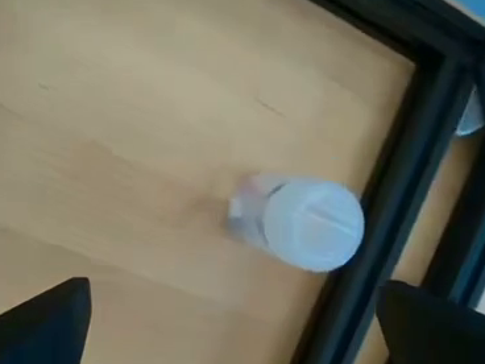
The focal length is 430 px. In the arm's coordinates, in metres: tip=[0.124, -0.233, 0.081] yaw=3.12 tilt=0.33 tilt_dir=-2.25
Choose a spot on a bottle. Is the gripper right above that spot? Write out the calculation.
Bottle: at (310, 224)
Going straight down, the gripper lands at: (178, 244)
Gap right in the image ≈ 0.037 m
Gap up in the image ≈ 0.015 m
Image right, in the arm's axes = (cos(yaw), sin(yaw)) = (cos(3.12), sin(3.12)) = (-1.000, 0.022)
Image up, in the arm's axes = (-sin(yaw), cos(yaw)) = (-0.022, -1.000)
Move = gap right × image right + gap up × image up = 0.037 × (-1.000, 0.022) + 0.015 × (-0.022, -1.000) = (-0.037, -0.014) m
Target = tip + move = (0.124, -0.233) + (-0.037, -0.014) = (0.087, -0.247) m
Length of the move = √((-0.037)² + (-0.014)²) = 0.040 m
Lined up (within 0.02 m)? 0.040 ≥ 0.02, so no
